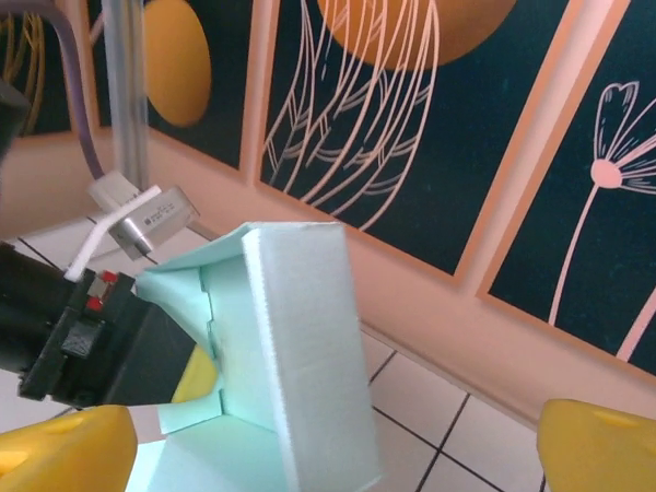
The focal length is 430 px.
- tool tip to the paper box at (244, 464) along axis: 0.082 m
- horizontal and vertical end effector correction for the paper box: 0.043 m left and 0.114 m down
